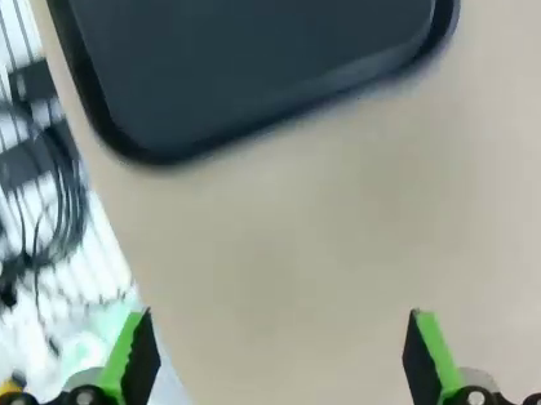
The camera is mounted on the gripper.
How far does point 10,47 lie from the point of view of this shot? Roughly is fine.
19 inches
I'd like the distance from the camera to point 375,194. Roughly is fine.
12 inches
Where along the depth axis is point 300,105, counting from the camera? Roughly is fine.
11 inches
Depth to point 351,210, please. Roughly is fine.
12 inches
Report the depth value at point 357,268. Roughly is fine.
12 inches
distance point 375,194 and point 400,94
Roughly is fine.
3 inches
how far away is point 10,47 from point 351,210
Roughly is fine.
18 inches
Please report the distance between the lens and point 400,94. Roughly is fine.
11 inches
